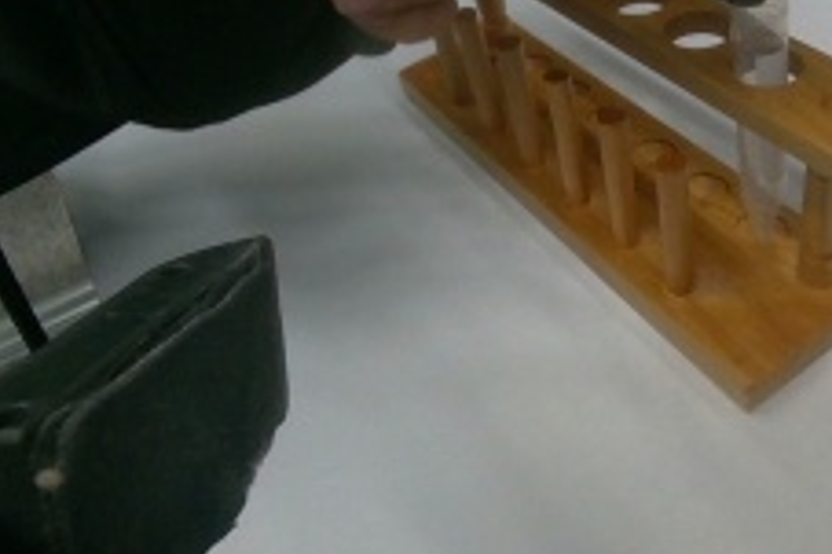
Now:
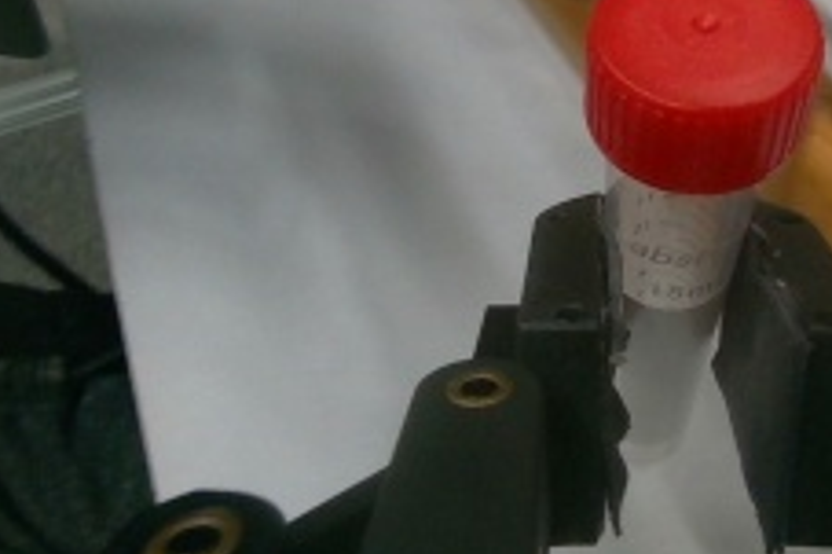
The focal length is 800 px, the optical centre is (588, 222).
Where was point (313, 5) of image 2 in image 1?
[286, 180]
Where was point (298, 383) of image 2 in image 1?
[312, 482]
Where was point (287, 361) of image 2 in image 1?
[301, 466]
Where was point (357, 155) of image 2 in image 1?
[339, 292]
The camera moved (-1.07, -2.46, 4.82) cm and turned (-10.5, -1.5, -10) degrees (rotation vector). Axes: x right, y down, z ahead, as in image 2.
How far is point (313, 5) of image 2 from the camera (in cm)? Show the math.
Same point in image 1: (286, 180)
Lens distortion: small
With the camera's turn undone = (286, 180) rotated by (10.5, 1.5, 10) degrees = (325, -20)
Shift in y = -20 − 5 = -25 px
Pixels from centre = -20 − 222 = -242 px
Depth = (focal length × move down − pixels from centre × move ahead) ÷ shift = (800 × (-2.46) − (-242) × 4.82) ÷ (-25) = (-1968 − (-1166.44)) ÷ (-25) = -801.56 ÷ (-25) = 32.1 cm
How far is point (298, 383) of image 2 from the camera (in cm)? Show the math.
Same point in image 1: (312, 482)
Lens distortion: small
With the camera's turn undone = (312, 482) rotated by (10.5, 1.5, 10) degrees = (318, 280)
Shift in y = 280 − 383 = -103 px
Pixels from centre = 280 − 222 = 58 px
Depth = (focal length × move down − pixels from centre × move ahead) ÷ shift = (800 × (-2.46) − 58 × 4.82) ÷ (-103) = (-1968 − 279.56) ÷ (-103) = -2247.56 ÷ (-103) = 21.8 cm
